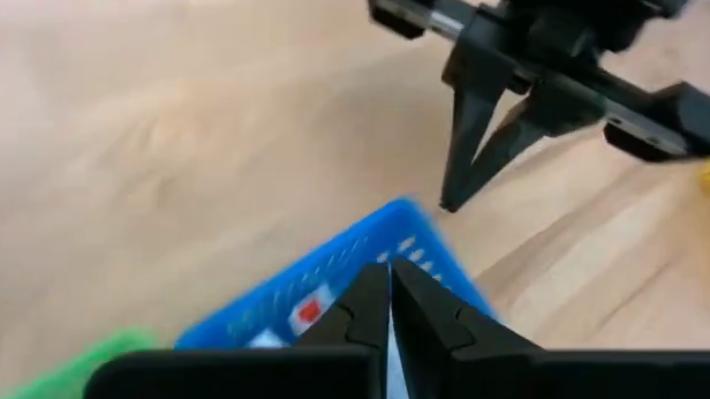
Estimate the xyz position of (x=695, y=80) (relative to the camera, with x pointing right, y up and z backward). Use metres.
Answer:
(0.313, 0.110, -0.343)

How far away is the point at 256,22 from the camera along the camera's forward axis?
0.245m

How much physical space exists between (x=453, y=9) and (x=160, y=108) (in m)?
0.172

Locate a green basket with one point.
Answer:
[85, 360]

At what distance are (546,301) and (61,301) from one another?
0.950 ft

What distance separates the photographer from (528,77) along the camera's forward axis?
0.180m

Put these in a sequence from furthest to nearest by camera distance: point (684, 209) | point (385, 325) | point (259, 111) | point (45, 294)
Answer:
point (684, 209) > point (259, 111) > point (45, 294) > point (385, 325)

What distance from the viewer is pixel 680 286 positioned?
28.9 cm

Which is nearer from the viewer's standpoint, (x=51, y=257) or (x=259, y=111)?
(x=51, y=257)

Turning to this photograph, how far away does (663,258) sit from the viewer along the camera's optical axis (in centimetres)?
29.1

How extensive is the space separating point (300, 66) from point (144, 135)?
0.343 feet

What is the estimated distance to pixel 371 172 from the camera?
243mm

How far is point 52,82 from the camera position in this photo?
0.205m

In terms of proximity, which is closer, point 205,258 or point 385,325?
point 385,325

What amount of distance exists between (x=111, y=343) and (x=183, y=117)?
0.128 m

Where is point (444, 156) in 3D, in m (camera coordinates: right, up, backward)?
(0.062, 0.030, -0.261)

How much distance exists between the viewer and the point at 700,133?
168 mm

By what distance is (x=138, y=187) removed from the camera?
20.4cm
